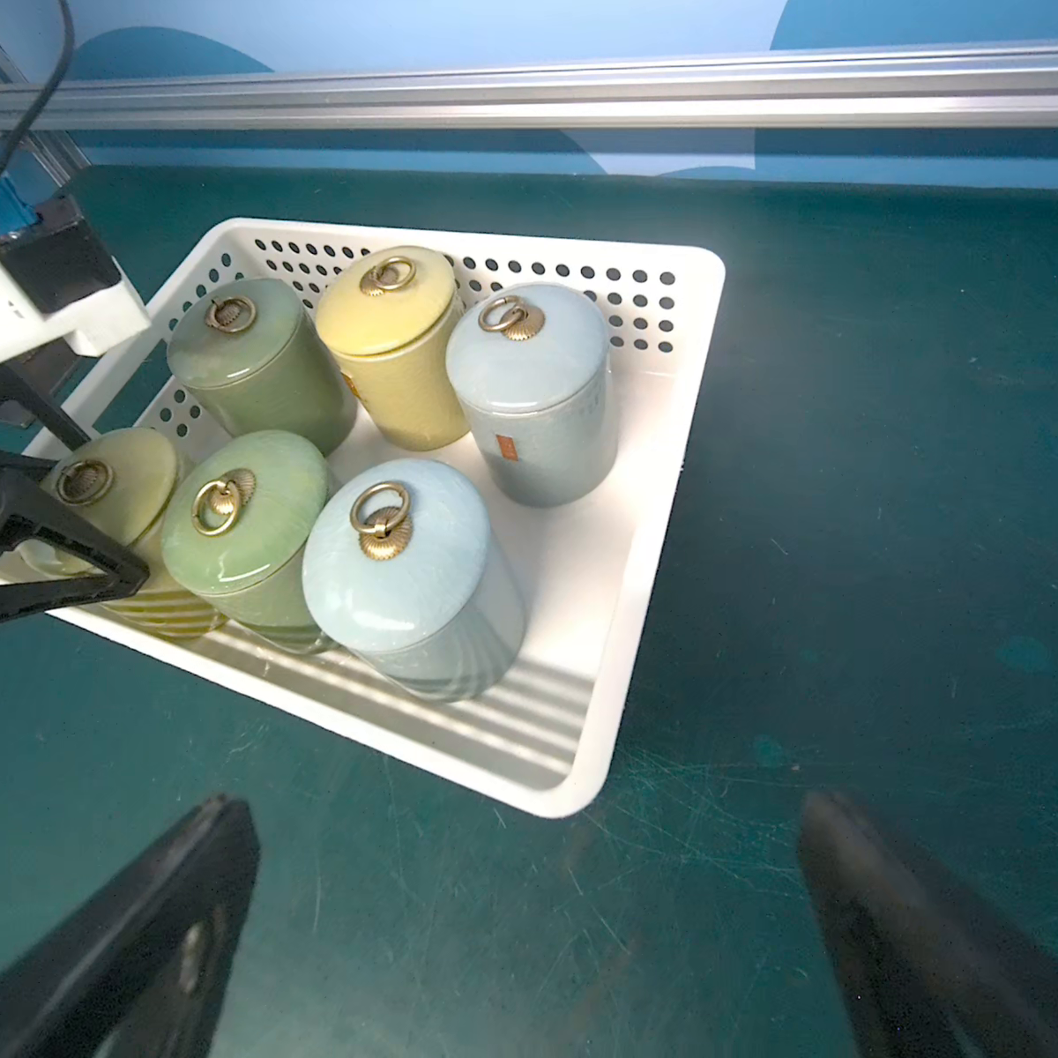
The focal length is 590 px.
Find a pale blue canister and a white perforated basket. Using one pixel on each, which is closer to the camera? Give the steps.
Pale blue canister: pixel (413, 592), depth ≈ 22.9 cm
White perforated basket: pixel (525, 743), depth ≈ 28.2 cm
Depths: 22.9 < 28.2
Answer: pale blue canister
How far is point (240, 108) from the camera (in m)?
0.539
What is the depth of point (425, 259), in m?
0.328
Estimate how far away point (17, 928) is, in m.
0.281
